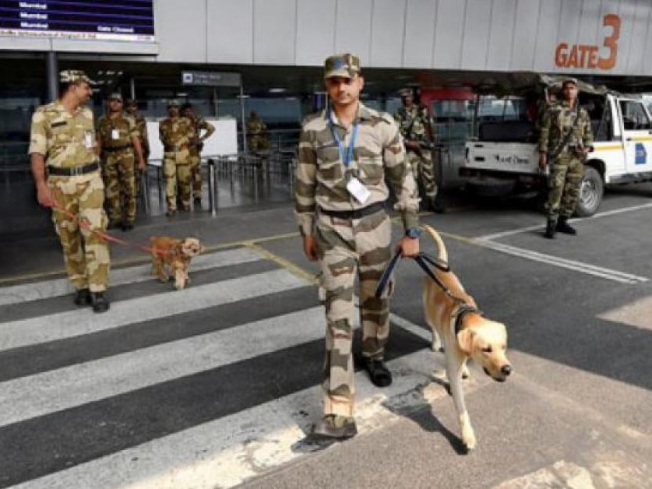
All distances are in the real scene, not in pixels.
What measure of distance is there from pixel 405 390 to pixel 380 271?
90 centimetres

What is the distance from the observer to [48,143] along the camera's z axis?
5216 millimetres

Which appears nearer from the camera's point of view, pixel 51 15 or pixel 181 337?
pixel 181 337

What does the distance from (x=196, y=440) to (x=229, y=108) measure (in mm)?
21853

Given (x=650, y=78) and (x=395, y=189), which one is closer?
(x=395, y=189)

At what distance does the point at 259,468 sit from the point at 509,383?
1.80 metres

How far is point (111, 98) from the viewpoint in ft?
30.8

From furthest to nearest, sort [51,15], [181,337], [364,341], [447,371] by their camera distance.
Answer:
[51,15] → [181,337] → [364,341] → [447,371]

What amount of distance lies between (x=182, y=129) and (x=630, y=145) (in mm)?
7786

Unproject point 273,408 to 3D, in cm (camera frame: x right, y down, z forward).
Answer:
(-32, 102, 369)

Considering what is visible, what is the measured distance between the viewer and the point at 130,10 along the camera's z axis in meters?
9.51

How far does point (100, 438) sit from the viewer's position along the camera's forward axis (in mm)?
3446

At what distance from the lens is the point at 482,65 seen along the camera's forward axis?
14.8 metres

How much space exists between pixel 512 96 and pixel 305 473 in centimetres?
877

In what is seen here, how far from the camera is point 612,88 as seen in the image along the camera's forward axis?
862 inches

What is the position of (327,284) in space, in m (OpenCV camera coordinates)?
(0.01, 0.22, 3.28)

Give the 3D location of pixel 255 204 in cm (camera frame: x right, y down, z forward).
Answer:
(-135, -78, 1148)

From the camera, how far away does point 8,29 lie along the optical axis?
8.50 metres

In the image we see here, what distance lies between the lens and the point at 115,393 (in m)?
3.99

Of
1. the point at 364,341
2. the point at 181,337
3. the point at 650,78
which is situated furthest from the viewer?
the point at 650,78

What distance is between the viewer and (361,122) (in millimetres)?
3293

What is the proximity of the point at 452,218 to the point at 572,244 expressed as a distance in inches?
88.7

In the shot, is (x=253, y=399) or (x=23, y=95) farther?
(x=23, y=95)
